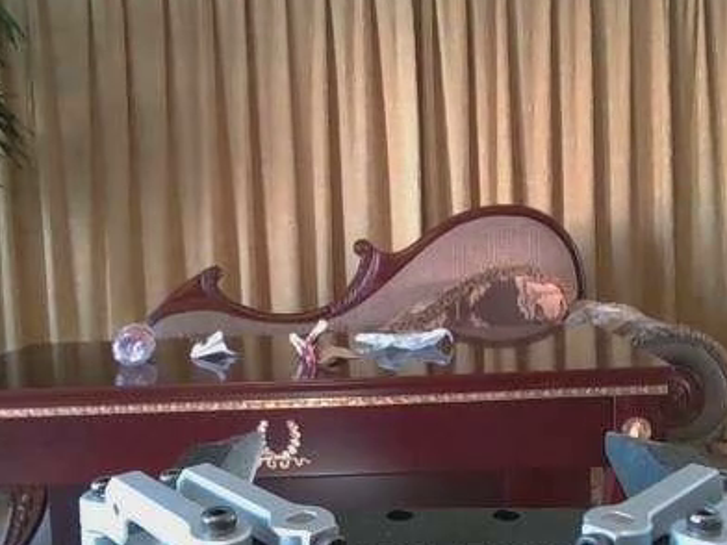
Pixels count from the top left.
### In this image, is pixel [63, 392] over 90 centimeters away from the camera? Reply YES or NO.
YES

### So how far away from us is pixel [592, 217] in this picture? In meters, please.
3.220 meters

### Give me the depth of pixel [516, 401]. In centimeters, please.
107.9 centimeters

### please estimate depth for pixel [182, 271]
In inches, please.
129.0 inches

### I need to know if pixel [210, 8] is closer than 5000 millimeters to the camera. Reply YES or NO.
YES

